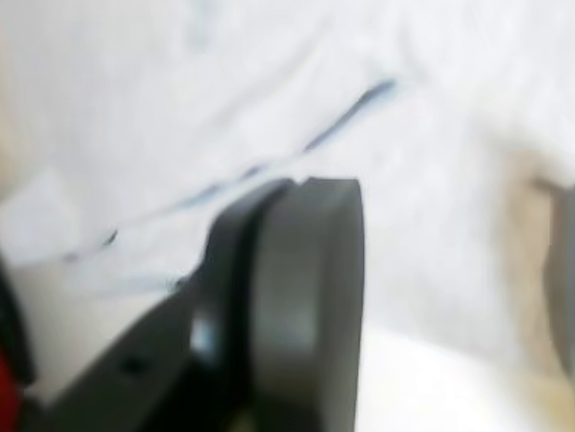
I want to know how far the point at (544,256) is from the camera. Give it in cm. Around 15.2 centimetres
I want to know how far the point at (330,106) is from the camera. Give it in cm. Around 20.9 centimetres
I want to know how far the point at (372,59) is from the camera. Give it in cm. Around 18.6 centimetres
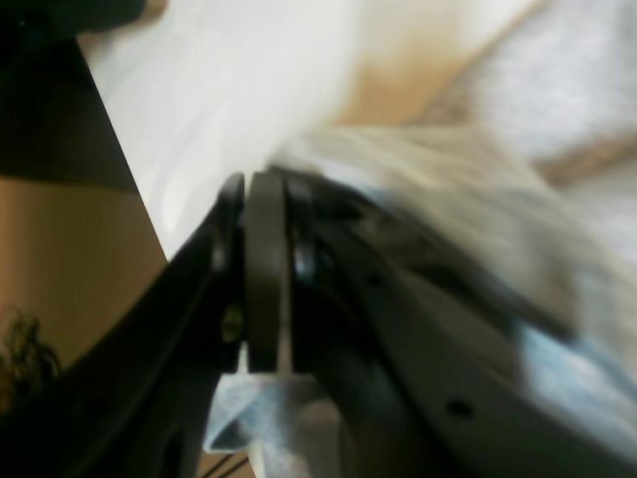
I want to know how far the point at (255,208) is from the camera. Give it in cm. Around 9.8 centimetres
I want to know how far the point at (266,225) is from the camera. Give it in cm. Around 9.4 centimetres
I want to know how far the point at (527,102) is from the camera. Give it in cm. Around 15.8 centimetres
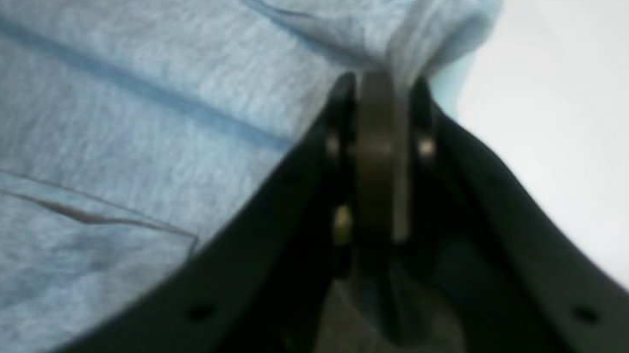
I want to know how far the point at (76,274) is from the camera. Give it in cm. Around 16.8 centimetres
I want to know how far the point at (249,40) is from the camera. Give it in cm. Around 16.0 centimetres
I want to know how far the point at (333,128) is from the camera. Give it in cm. Around 9.7 centimetres
